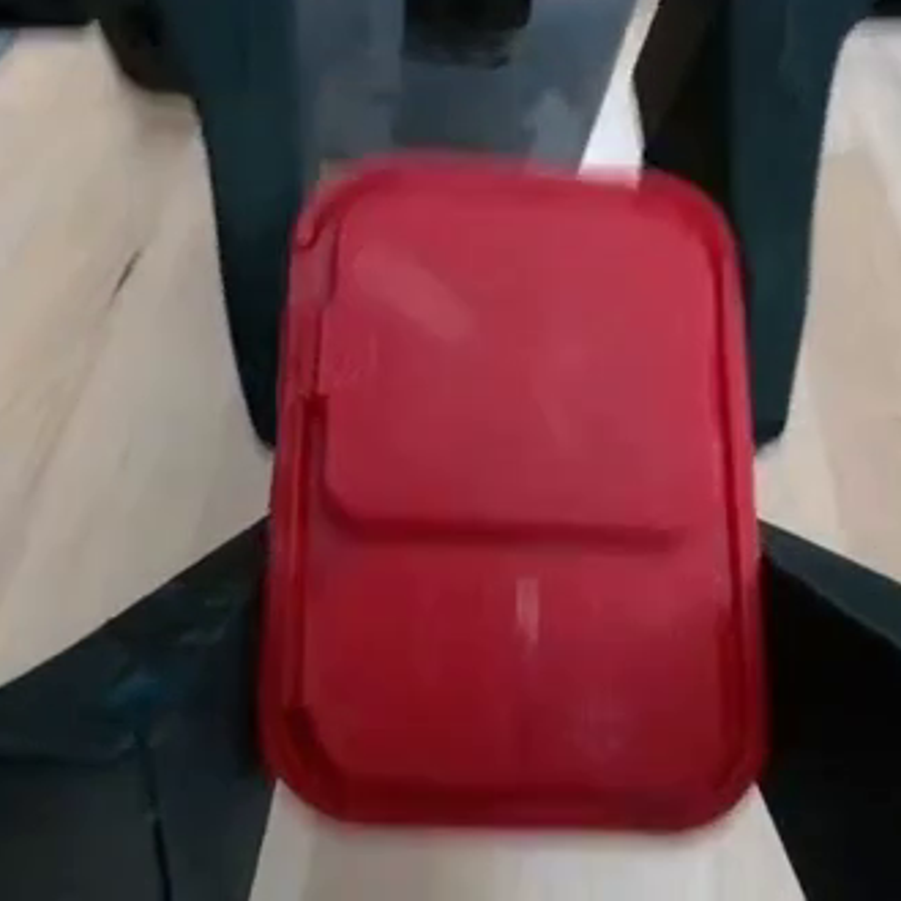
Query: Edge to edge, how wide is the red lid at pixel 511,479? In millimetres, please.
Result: 44
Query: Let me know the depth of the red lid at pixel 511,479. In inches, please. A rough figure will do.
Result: 3
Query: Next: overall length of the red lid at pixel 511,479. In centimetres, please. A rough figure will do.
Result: 6
